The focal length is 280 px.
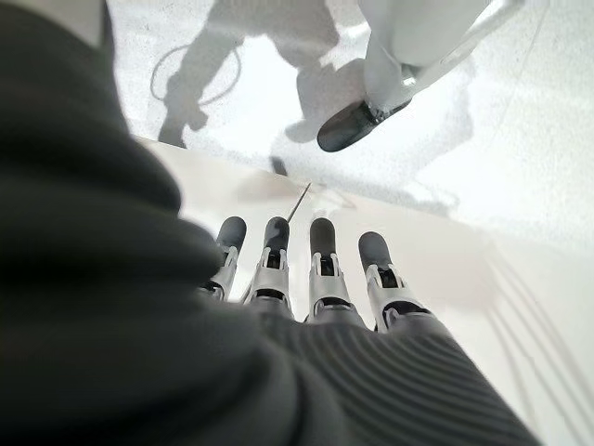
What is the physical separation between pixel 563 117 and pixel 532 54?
12.9cm

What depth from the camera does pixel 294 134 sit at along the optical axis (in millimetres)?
563

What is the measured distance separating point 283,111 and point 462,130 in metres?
0.349

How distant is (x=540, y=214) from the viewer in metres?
0.545

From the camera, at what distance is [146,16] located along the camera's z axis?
1.814 feet

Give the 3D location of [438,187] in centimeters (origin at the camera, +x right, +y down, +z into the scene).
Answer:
(34.4, -8.0, 57.2)

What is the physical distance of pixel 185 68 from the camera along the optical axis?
56.9cm

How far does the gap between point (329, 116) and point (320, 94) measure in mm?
45

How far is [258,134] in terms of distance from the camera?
1.890ft

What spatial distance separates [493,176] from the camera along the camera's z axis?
0.544 m

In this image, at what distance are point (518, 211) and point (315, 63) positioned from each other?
50.2cm

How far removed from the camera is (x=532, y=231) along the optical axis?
0.560 m

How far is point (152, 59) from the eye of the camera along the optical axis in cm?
57.5

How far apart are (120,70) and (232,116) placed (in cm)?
26.6

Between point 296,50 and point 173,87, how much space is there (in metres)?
0.266

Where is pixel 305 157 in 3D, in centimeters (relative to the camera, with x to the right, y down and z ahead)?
(6.8, -14.2, 57.3)

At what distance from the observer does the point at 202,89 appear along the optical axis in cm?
57.3

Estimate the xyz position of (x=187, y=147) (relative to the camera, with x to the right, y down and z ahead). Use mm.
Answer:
(-191, -174, 611)
